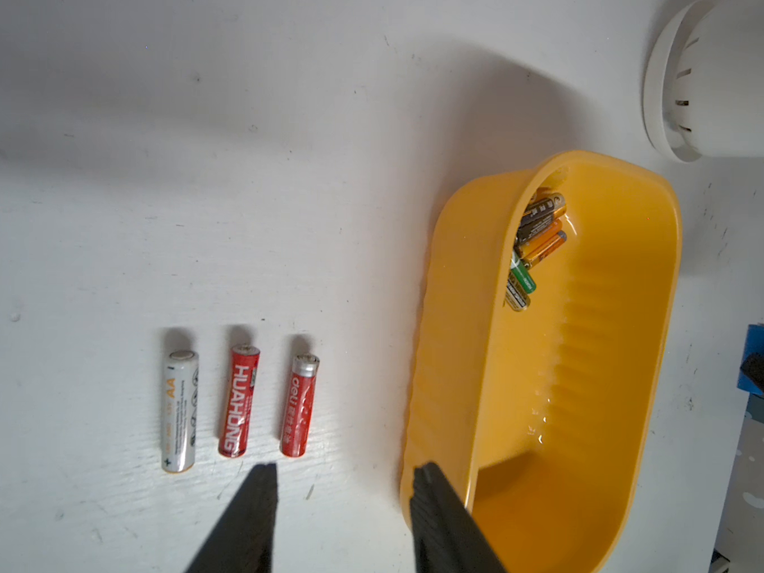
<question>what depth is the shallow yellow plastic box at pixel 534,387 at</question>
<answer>Depth: 0.286 metres.</answer>
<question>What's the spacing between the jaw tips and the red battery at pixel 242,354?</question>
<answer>About 0.091 metres.</answer>
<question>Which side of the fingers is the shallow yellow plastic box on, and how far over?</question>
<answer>0.141 metres right or so.</answer>
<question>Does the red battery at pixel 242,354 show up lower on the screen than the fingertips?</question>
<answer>No.</answer>
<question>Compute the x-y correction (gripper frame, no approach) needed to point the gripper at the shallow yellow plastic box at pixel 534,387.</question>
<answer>Shift 0.141 metres right and 0.119 metres down.</answer>
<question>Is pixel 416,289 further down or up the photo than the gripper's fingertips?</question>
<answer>Pixel 416,289 is further up in the photo.</answer>
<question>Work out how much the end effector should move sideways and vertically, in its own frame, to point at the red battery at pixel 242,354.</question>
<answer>You'd move 0.048 metres left and 0.024 metres down.</answer>
